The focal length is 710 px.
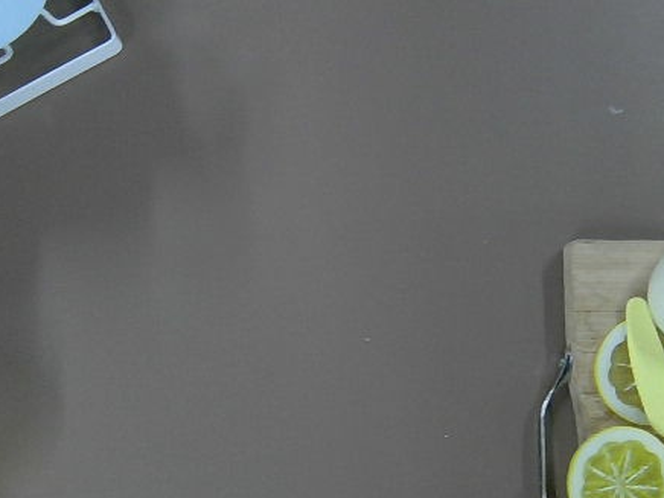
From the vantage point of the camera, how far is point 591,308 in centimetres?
38.3

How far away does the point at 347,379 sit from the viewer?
15.53 inches

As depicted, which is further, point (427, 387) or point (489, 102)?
point (489, 102)

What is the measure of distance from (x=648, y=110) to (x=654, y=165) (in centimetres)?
3.4

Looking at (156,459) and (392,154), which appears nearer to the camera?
(156,459)

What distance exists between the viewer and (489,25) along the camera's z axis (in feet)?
1.423

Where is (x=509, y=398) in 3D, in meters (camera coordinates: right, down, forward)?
(0.099, 0.083, 0.390)

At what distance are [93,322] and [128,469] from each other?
84 mm

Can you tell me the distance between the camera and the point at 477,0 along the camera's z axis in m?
0.437

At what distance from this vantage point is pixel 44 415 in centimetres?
39.5

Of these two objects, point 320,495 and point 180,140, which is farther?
point 180,140

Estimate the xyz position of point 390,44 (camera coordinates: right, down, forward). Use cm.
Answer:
(3.6, -12.4, 43.3)

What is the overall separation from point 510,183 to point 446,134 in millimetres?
48

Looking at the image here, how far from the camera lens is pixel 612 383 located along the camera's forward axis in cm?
37.1

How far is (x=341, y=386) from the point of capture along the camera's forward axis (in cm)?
39.4

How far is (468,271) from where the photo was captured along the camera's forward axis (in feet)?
1.327

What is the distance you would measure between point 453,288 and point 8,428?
25.9 cm

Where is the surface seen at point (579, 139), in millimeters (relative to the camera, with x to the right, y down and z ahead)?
(147, -65, 418)

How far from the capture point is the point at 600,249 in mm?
389

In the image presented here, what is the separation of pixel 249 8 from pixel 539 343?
26.5 centimetres

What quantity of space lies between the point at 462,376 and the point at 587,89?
0.620ft
